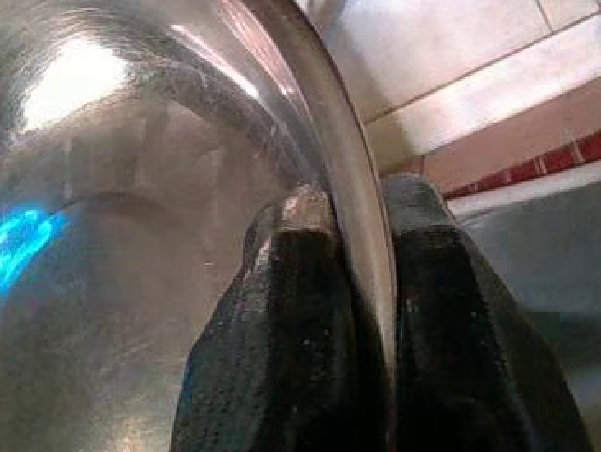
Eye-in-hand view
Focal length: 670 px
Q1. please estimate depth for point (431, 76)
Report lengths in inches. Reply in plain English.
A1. The range from the camera to point (431, 76) is 15.9 inches.

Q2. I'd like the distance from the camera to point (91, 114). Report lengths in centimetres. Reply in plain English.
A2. The camera is separated from point (91, 114) by 16.4 centimetres.

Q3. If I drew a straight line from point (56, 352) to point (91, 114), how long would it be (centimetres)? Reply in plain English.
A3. Straight-line distance, point (56, 352) to point (91, 114): 5.8 centimetres.

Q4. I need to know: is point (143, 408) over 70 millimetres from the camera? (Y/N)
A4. Y

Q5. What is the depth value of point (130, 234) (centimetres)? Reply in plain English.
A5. The range from the camera to point (130, 234) is 15.2 centimetres.

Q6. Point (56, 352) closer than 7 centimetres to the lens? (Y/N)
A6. N

